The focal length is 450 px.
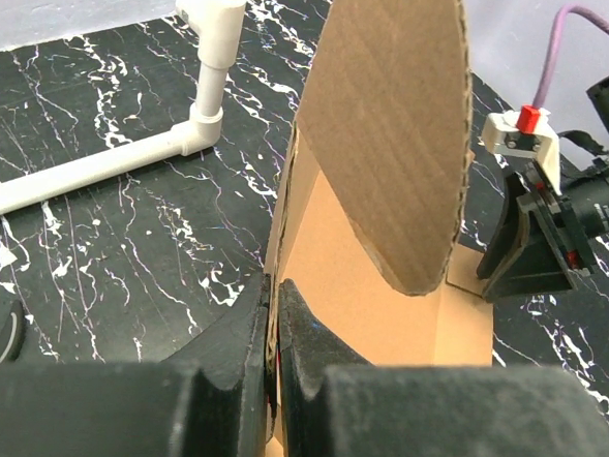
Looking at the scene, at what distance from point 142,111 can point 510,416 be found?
0.523 meters

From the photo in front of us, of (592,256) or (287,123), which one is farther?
(287,123)

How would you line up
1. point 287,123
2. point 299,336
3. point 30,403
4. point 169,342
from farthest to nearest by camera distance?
point 287,123, point 169,342, point 299,336, point 30,403

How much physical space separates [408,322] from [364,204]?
14.03 inches

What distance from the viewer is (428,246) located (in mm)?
72

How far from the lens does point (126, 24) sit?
22.14 inches

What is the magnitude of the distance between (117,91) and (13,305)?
0.269 metres

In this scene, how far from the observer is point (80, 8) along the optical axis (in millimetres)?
512

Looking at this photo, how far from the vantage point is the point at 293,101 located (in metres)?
0.566

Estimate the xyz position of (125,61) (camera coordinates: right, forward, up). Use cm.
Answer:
(-21.5, 52.6, 20.1)

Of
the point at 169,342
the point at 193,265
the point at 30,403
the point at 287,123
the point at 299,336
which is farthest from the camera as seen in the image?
the point at 287,123

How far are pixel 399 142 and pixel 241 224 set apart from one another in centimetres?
38.7

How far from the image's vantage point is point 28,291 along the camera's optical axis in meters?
0.360

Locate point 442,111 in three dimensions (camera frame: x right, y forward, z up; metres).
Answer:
(0.020, 0.065, 0.017)

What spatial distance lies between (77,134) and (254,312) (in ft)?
1.418

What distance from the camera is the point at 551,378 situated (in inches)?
1.34

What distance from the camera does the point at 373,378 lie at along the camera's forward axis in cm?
3.3

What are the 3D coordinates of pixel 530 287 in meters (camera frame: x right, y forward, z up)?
(0.212, 0.428, -0.056)

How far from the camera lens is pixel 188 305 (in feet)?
1.289

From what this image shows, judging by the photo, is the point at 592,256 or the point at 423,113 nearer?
the point at 423,113

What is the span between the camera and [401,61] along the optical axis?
0.069 meters

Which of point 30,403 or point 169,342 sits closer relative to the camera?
point 30,403

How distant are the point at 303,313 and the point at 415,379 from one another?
2.93 inches
